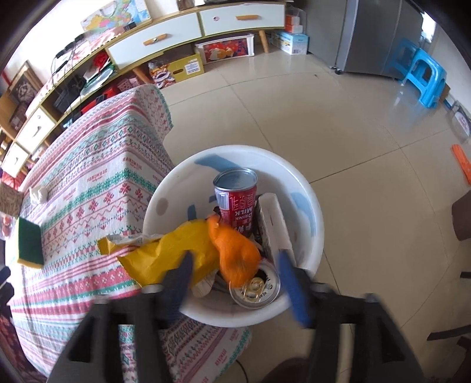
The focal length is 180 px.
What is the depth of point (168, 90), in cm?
74.5
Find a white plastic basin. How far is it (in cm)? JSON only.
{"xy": [314, 211], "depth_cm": 15.6}
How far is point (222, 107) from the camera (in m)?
0.645
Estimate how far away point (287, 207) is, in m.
0.217
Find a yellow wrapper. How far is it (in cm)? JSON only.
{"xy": [165, 256], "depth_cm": 15.4}
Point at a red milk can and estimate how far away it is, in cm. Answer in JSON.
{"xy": [235, 200], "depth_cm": 18.9}
